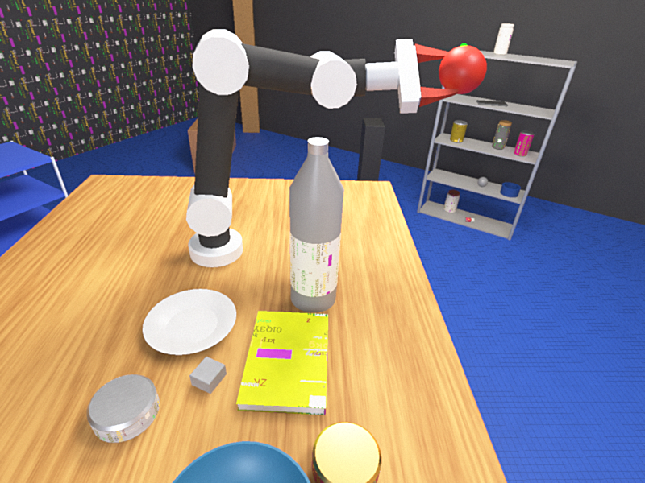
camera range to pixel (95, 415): 50 cm
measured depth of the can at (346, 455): 47 cm
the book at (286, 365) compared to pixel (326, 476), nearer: pixel (326, 476)
